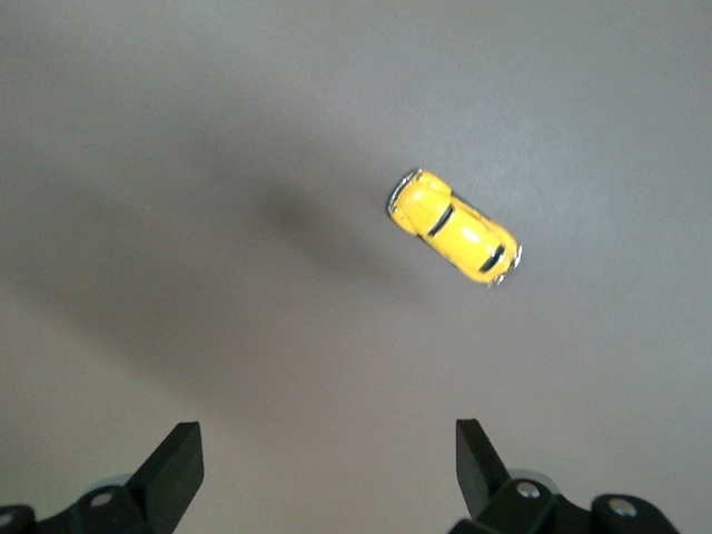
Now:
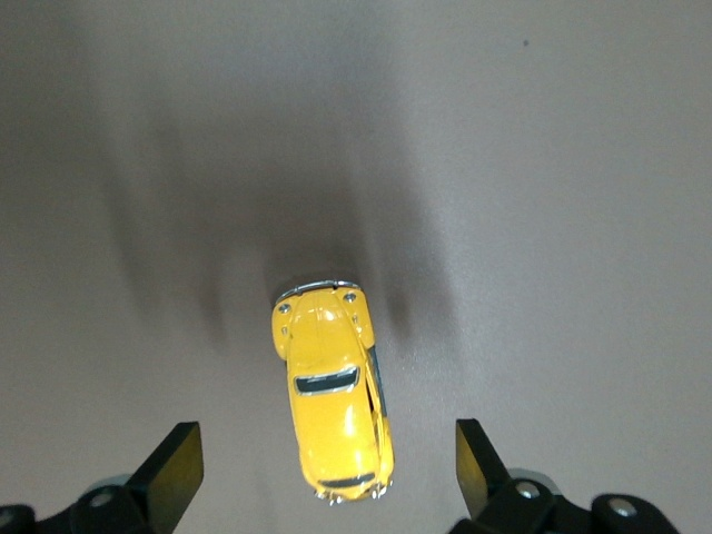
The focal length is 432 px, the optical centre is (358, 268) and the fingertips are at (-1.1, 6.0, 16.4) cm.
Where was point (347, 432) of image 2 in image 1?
[472, 239]
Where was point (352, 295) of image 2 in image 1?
[419, 175]
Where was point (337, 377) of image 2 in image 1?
[444, 217]
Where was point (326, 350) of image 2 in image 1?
[429, 210]
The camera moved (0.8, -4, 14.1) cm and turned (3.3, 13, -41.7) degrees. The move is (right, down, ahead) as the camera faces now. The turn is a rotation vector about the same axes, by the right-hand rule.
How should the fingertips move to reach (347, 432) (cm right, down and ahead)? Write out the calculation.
In image 1: (472, 239)
Lens distortion: small
Without the rotation = (472, 239) rotated by (-3.3, -13, 41.7) degrees = (362, 309)
Disparity in y = 309 - 432 = -123 px
Pixels from centre = 309 - 268 = 41 px
Depth = (focal length * move down - pixels from centre * move ahead) / disparity = (432 * (-4) - 41 * 14.1) / (-123) = (-1728 - 578.1) / (-123) = -2306.1 / (-123) = 18.7 cm
Right of the camera = (x - centre x) * depth / focal length = (347 - 358) * 18.7 / 432 = -0.5 cm
Down from the camera = (y - centre y) * depth / focal length = (432 - 268) * 18.7 / 432 = 7.1 cm
From the fingertips = (right, down, depth) - fingertips = (-0.5, 7.1, 18.7) - (-1.1, 6.0, 16.4) = (0.6, 1.1, 2.3) cm
Between the fingers? no
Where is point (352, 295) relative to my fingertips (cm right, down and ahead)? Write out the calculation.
In image 1: (419, 175)
Lens distortion: small
Without the rotation = (419, 175) rotated by (-3.3, -13, 41.7) degrees = (365, 229)
Disparity in y = 229 - 295 = -66 px
Pixels from centre = 229 - 268 = -39 px
Depth = (focal length * move down - pixels from centre * move ahead) / disparity = (432 * (-4) - (-39) * 14.1) / (-66) = (-1728 - (-549.9)) / (-66) = -1178.1 / (-66) = 17.8 cm
Right of the camera = (x - centre x) * depth / focal length = (352 - 358) * 17.8 / 432 = -0.2 cm
Down from the camera = (y - centre y) * depth / focal length = (295 - 268) * 17.8 / 432 = 1.1 cm
From the fingertips = (right, down, depth) - fingertips = (-0.2, 1.1, 17.8) - (-1.1, 6.0, 16.4) = (0.9, -4.9, 1.4) cm
Between the fingers? no
